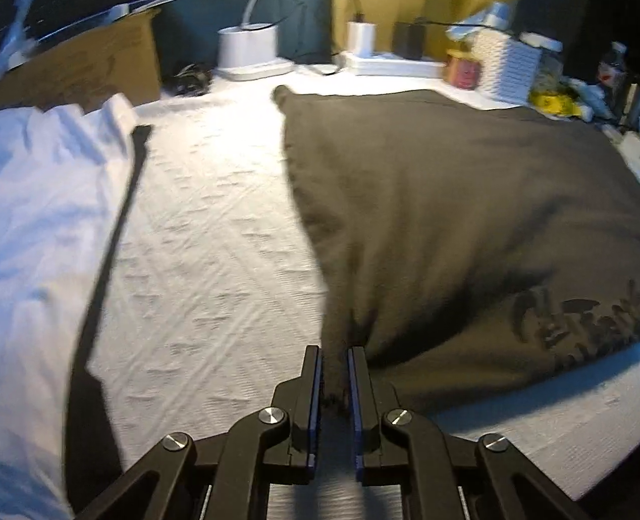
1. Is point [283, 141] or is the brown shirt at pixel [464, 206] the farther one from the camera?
Point [283, 141].
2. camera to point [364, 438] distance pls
2.7 inches.
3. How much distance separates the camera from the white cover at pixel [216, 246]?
6.9 inches.
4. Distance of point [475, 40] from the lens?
15.1 inches.
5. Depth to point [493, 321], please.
5.6 inches.
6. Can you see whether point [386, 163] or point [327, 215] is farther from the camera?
Point [386, 163].
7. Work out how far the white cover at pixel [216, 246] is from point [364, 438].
5.5 inches.
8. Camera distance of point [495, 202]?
8.0 inches.
